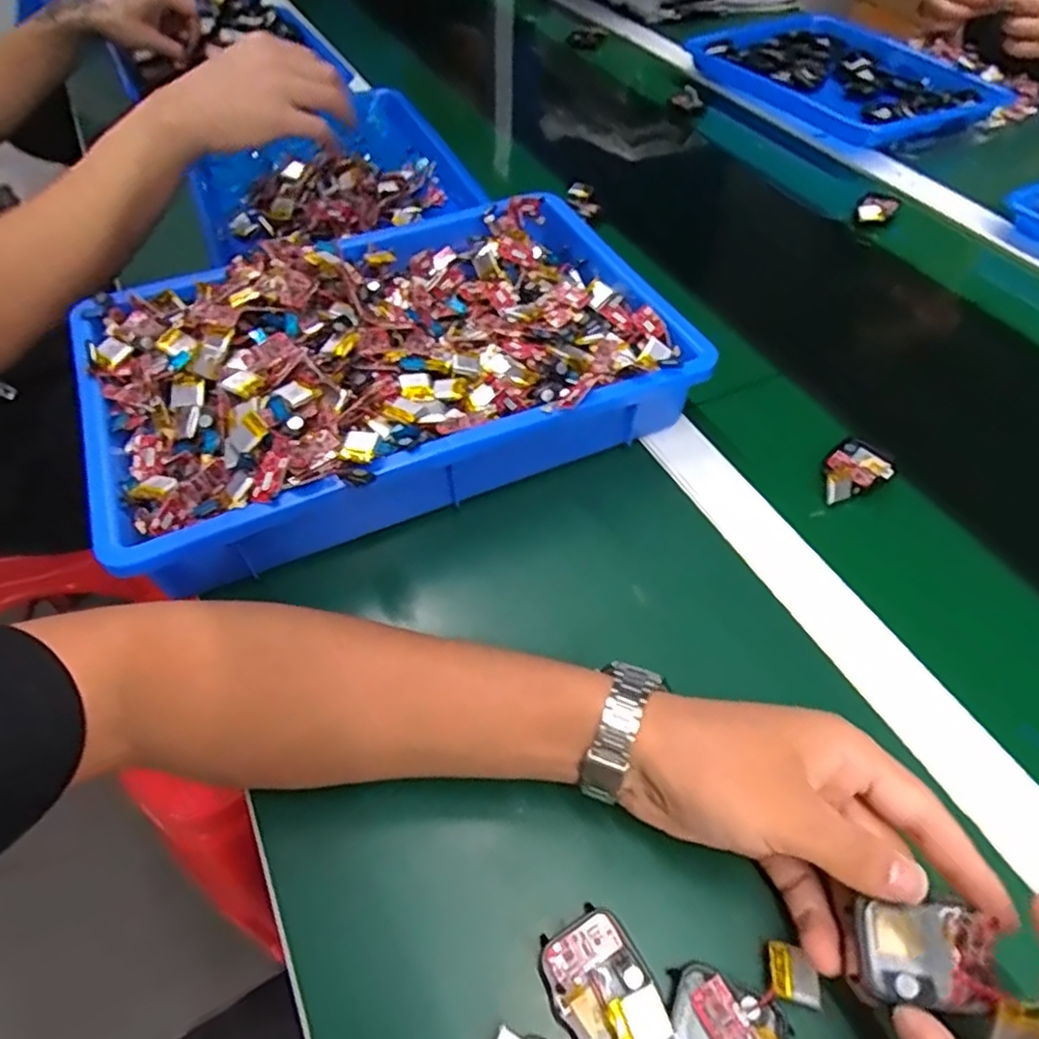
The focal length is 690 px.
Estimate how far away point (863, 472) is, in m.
0.448
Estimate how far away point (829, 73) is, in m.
0.788
